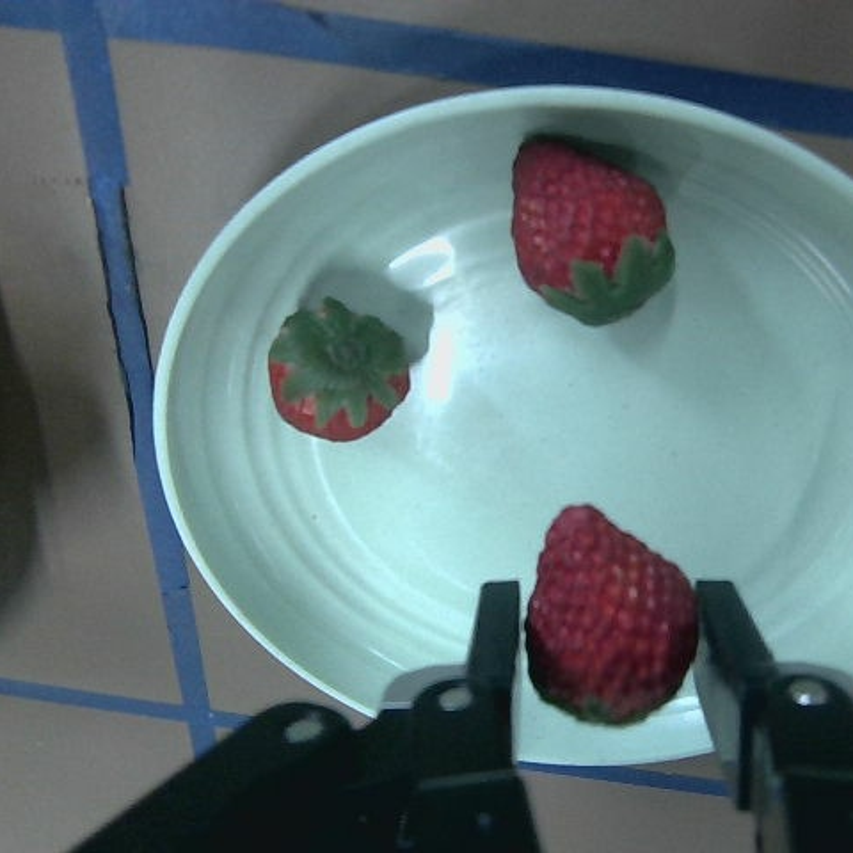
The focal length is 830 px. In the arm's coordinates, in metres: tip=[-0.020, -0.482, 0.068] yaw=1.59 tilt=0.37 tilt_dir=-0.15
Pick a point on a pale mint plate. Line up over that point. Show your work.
Pale mint plate: at (788, 425)
Going straight down, the gripper lands at: (610, 625)
Gap right in the picture ~ 0.042 m
Gap up in the picture ~ 0.006 m
Picture right, in the arm's axes = (cos(yaw), sin(yaw)) = (cos(1.59), sin(1.59)) = (-0.019, 1.000)
Picture up, in the arm's axes = (-sin(yaw), cos(yaw)) = (-1.000, -0.019)
Move = gap right * picture right + gap up * picture up = 0.042 * (-0.019, 1.000) + 0.006 * (-1.000, -0.019) = (-0.007, 0.042) m
New position = tip + move = (-0.020, -0.482) + (-0.007, 0.042) = (-0.027, -0.440) m
Distance to move = sqrt((-0.007)**2 + 0.042**2) = 0.043 m
Lined up before the move (within 0.02 m)? 0.043 >= 0.02, so no
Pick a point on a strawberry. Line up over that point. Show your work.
Strawberry: at (613, 613)
Going straight down, the gripper lands at: (610, 625)
Gap right in the picture ~ 0.000 m
Gap up in the picture ~ 0.021 m
Picture right, in the arm's axes = (cos(yaw), sin(yaw)) = (cos(1.59), sin(1.59)) = (-0.019, 1.000)
Picture up, in the arm's axes = (-sin(yaw), cos(yaw)) = (-1.000, -0.019)
Move = gap right * picture right + gap up * picture up = 0.000 * (-0.019, 1.000) + 0.021 * (-1.000, -0.019) = (-0.021, 0.000) m
New position = tip + move = (-0.020, -0.482) + (-0.021, 0.000) = (-0.041, -0.482) m
Distance to move = sqrt((-0.021)**2 + 0.000**2) = 0.021 m
Lined up before the move (within 0.02 m)? 0.021 >= 0.02, so no
